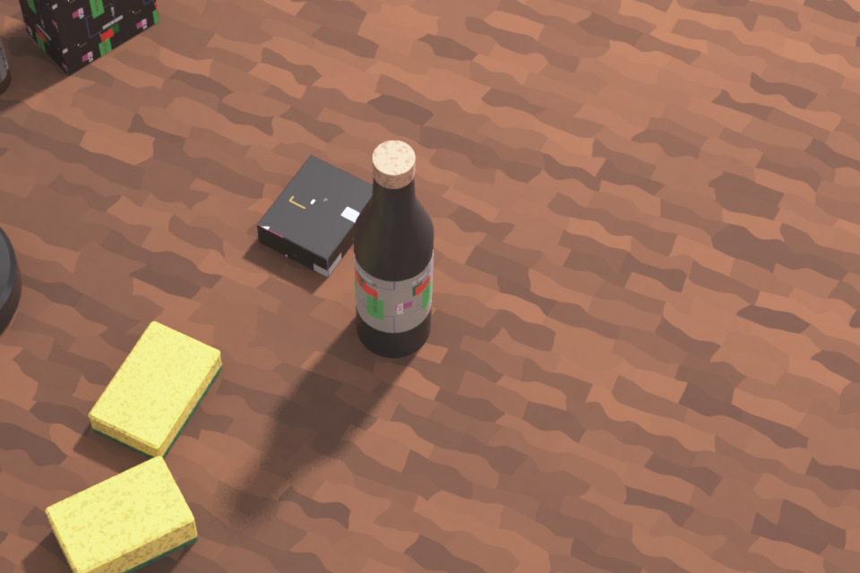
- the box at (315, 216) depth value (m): 1.53
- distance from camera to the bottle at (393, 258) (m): 1.37
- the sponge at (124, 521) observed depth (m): 1.37
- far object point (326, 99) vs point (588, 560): point (326, 99)
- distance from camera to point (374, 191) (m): 1.34
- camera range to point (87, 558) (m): 1.35
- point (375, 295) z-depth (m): 1.42
